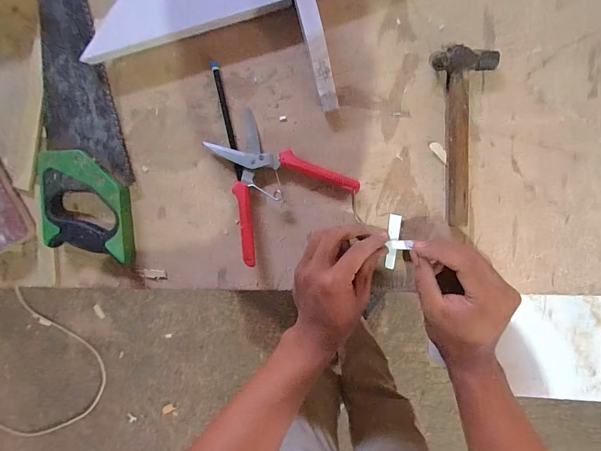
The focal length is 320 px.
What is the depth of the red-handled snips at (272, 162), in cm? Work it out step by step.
Edge pixels: (243, 263), (358, 181)
True size across the line of sight ≈ 16.5 cm
Size in pixels = sqrt((358 - 243)^2 + (263 - 181)^2) = 141 px
Distance from the camera = focal length * true size / size in pixels = 320 * 16.5 / 141 = 37.4 cm
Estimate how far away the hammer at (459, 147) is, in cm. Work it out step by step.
Edge pixels: (485, 49), (450, 226)
True size across the line of sight ≈ 19.4 cm
Size in pixels = sqrt((485 - 450)^2 + (226 - 49)^2) = 180 px
Distance from the camera = focal length * true size / size in pixels = 320 * 19.4 / 180 = 34.5 cm
